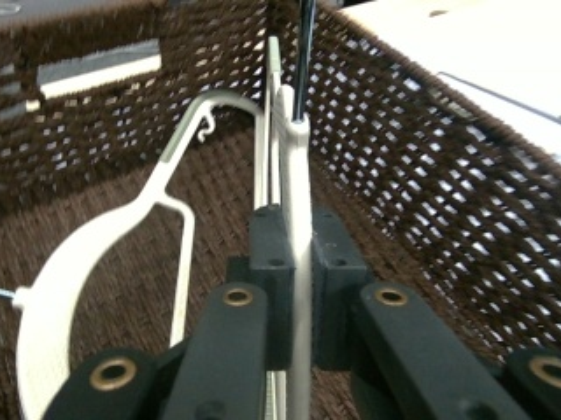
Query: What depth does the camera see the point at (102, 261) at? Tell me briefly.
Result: 0.240 m from the camera.
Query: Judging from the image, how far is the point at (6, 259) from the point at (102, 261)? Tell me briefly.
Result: approx 0.061 m
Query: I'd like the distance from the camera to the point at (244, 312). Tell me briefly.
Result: Approximately 0.067 m.
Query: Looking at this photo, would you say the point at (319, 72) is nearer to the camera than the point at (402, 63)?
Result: no
